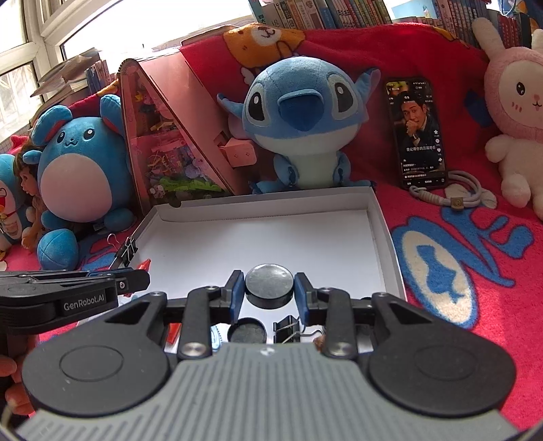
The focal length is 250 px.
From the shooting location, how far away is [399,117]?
0.306m

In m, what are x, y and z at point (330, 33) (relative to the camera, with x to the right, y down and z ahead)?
(0.094, -0.276, 0.301)

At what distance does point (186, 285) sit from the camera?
257 millimetres

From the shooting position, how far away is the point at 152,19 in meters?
0.456

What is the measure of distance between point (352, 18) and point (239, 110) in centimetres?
25.8

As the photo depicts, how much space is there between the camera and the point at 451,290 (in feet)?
0.600

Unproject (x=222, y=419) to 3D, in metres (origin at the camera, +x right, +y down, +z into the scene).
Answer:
(-0.008, 0.037, 0.035)

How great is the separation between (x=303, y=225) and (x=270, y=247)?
0.049 m

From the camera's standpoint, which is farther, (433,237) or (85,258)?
(85,258)

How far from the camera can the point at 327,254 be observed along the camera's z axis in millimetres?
255

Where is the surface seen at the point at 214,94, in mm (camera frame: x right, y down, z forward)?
(-80, -183, 346)

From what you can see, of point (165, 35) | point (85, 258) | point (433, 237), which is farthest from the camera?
point (165, 35)

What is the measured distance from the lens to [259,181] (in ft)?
1.125

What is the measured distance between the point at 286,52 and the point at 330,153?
163 millimetres

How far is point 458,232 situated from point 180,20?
0.706 meters

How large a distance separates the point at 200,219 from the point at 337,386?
0.320 metres

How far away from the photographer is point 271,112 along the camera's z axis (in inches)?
9.98

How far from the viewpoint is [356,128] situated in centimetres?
27.2

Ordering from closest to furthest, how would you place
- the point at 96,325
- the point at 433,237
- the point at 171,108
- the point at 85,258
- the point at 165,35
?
the point at 96,325 → the point at 433,237 → the point at 171,108 → the point at 85,258 → the point at 165,35

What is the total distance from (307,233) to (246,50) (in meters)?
0.272

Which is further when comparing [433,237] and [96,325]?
[433,237]

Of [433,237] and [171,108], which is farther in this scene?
[171,108]

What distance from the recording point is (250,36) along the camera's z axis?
29.9 centimetres
